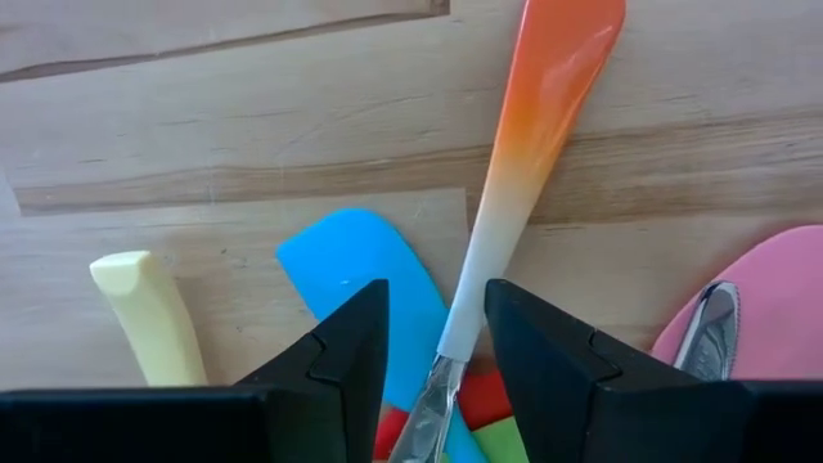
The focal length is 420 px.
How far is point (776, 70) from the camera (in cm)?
9.4
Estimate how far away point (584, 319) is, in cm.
12.1
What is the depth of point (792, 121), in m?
0.096
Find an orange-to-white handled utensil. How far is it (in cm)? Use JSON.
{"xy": [522, 167], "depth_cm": 10.6}
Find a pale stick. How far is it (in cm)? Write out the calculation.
Pixel: (142, 309)
Edges: (126, 335), (184, 305)
Apparent size = √((184 − 126)² + (335 − 305)²) = 65 px
Real size ≈ 2.1 cm
Distance = focal length × real size ÷ apparent size = 420 × 2.1 ÷ 65 = 13.6 cm
